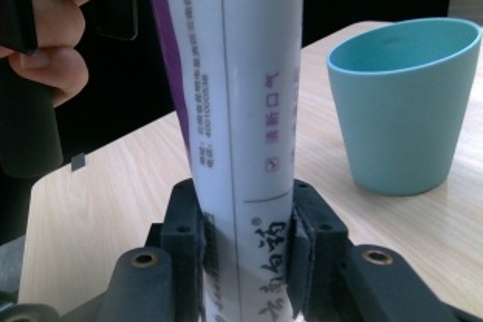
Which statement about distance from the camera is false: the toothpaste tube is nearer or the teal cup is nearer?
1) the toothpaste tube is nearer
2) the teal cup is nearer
2
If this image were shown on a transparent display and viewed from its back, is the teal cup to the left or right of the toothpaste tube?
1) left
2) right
1
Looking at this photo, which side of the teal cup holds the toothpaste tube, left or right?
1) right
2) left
2
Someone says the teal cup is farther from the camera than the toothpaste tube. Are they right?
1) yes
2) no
1
